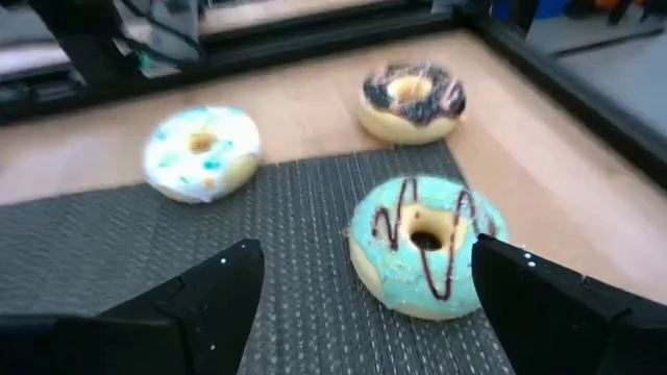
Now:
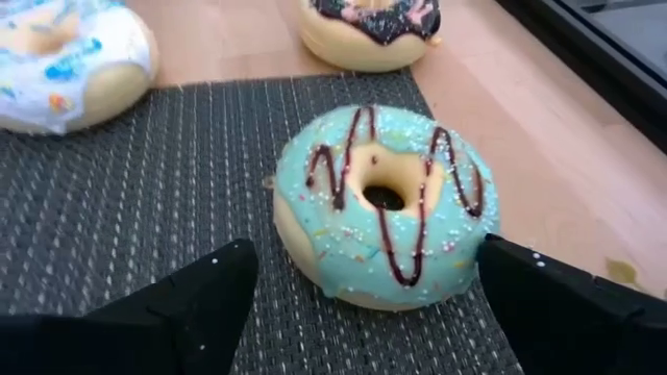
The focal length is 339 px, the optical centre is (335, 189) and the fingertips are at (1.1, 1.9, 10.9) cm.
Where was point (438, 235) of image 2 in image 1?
[462, 267]
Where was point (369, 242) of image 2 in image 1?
[415, 271]
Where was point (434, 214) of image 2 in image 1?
[459, 252]
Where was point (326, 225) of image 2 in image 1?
[386, 261]
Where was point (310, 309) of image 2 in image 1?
[377, 319]
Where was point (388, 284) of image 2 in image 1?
[428, 299]
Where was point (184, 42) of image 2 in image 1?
[276, 129]
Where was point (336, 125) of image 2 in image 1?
[389, 192]
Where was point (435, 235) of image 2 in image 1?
[460, 267]
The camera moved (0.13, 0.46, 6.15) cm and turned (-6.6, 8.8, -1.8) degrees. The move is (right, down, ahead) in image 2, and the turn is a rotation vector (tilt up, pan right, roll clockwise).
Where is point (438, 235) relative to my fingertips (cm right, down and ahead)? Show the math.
Same point in image 1: (462, 267)
Lens distortion: small
Corrected for the turn = (462, 267) rotated by (6.6, -8.8, 1.8) degrees = (402, 227)
Disparity in x = 402 − 438 = -36 px
Pixels from centre = 402 − 335 = 67 px
Depth = (focal length × move right − pixels from centre × move ahead) / disparity = (339 × 0.13 − 67 × 6.15) / (-36) = (44.07 − 412.05) / (-36) = -367.98 / (-36) = 10.2 cm
Right of the camera = (x − centre x) × depth / focal length = (438 − 335) × 10.2 / 339 = 3.1 cm
Down from the camera = (y − centre y) × depth / focal length = (235 − 189) × 10.2 / 339 = 1.4 cm
Offset = (right, down, depth) − fingertips = (3.1, 1.4, 10.2) − (1.1, 1.9, 10.9) = (2.0, -0.5, -0.7) cm
Between the fingers? maybe
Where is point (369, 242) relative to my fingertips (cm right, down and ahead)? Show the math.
Same point in image 1: (415, 271)
Lens distortion: small
Corrected for the turn = (415, 271) rotated by (6.6, -8.8, 1.8) degrees = (359, 231)
Disparity in y = 231 − 242 = -11 px
Pixels from centre = 231 − 189 = 42 px
Depth = (focal length × move down − pixels from centre × move ahead) / disparity = (339 × 0.46 − 42 × 6.15) / (-11) = (155.94 − 258.3) / (-11) = -102.36 / (-11) = 9.3 cm
Right of the camera = (x − centre x) × depth / focal length = (369 − 335) × 9.3 / 339 = 0.9 cm
Down from the camera = (y − centre y) × depth / focal length = (242 − 189) × 9.3 / 339 = 1.5 cm
Offset = (right, down, depth) − fingertips = (0.9, 1.5, 9.3) − (1.1, 1.9, 10.9) = (-0.2, -0.4, -1.6) cm
Between the fingers? yes
